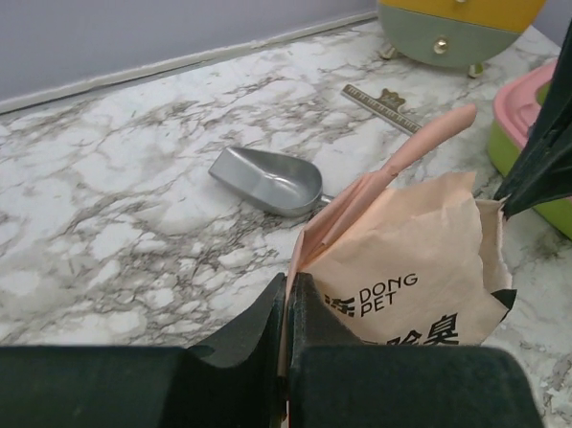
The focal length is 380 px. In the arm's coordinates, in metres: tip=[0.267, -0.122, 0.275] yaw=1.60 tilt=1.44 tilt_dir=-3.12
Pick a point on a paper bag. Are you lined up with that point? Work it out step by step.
Paper bag: pixel (414, 272)
Going straight down, the gripper lands at: (285, 394)
Offset right in the image: about 0.056 m
Offset up in the image: about 0.013 m
Image right, in the arm's axes = (cos(yaw), sin(yaw)) = (cos(1.60), sin(1.60)) = (-0.029, 1.000)
Image up, in the arm's axes = (-sin(yaw), cos(yaw)) = (-1.000, -0.029)
Move = offset right * image right + offset up * image up = 0.056 * (-0.029, 1.000) + 0.013 * (-1.000, -0.029) = (-0.015, 0.056) m
New position = tip + move = (0.267, -0.122) + (-0.015, 0.056) = (0.252, -0.066) m
Length of the move = sqrt((-0.015)^2 + 0.056^2) = 0.058 m
Lined up (within 0.02 m)? 0.058 >= 0.02, so no
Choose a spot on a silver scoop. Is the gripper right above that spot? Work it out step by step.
Silver scoop: pixel (280, 184)
Going straight down, the gripper lands at: (285, 394)
Offset right in the image: about -0.014 m
Offset up in the image: about 0.255 m
Image right, in the arm's axes = (cos(yaw), sin(yaw)) = (cos(1.60), sin(1.60)) = (-0.029, 1.000)
Image up, in the arm's axes = (-sin(yaw), cos(yaw)) = (-1.000, -0.029)
Move = offset right * image right + offset up * image up = -0.014 * (-0.029, 1.000) + 0.255 * (-1.000, -0.029) = (-0.255, -0.021) m
New position = tip + move = (0.267, -0.122) + (-0.255, -0.021) = (0.012, -0.143) m
Length of the move = sqrt((-0.255)^2 + (-0.021)^2) = 0.256 m
Lined up (within 0.02 m)? 0.256 >= 0.02, so no
